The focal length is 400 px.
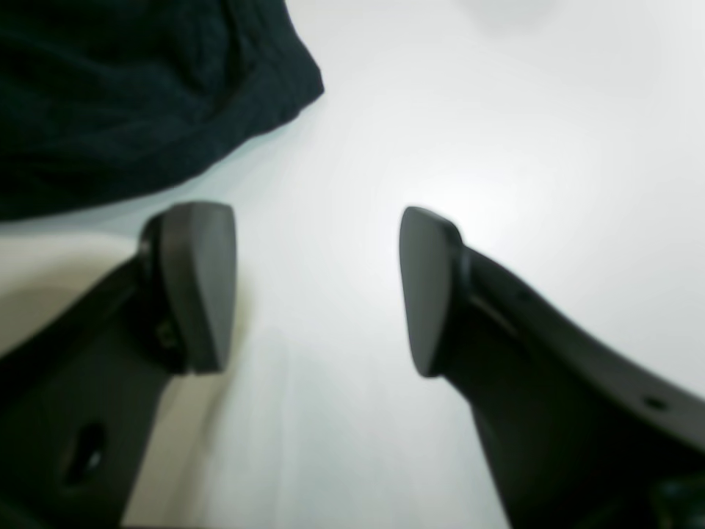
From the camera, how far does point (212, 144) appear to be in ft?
0.421

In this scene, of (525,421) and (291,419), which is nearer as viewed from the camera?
(525,421)

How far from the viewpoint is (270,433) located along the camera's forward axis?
142mm

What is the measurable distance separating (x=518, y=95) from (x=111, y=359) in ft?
0.680

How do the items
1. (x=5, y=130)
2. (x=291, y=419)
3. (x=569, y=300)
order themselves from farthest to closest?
1. (x=569, y=300)
2. (x=291, y=419)
3. (x=5, y=130)

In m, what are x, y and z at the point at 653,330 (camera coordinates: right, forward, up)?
(0.147, 0.210, -0.033)

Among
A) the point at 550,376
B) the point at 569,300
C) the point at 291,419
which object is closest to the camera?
the point at 550,376

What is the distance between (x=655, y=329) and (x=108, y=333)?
0.788 feet

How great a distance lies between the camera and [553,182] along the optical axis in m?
0.202

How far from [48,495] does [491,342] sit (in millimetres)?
74

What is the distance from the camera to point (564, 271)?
197 mm

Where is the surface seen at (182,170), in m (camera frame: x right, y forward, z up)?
(-0.055, 0.126, 0.030)

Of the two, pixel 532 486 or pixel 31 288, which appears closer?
pixel 532 486

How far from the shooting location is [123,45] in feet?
0.411

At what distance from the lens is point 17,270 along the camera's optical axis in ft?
0.386

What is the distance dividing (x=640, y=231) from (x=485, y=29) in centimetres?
12.8

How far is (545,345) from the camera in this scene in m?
0.065

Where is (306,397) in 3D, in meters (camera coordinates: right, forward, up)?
(-0.017, 0.148, -0.049)

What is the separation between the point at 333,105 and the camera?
6.59 inches

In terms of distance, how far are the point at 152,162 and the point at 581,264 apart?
0.627 feet

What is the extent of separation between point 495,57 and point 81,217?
0.637 feet

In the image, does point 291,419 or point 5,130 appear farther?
point 291,419

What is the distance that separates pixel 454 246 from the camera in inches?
3.24
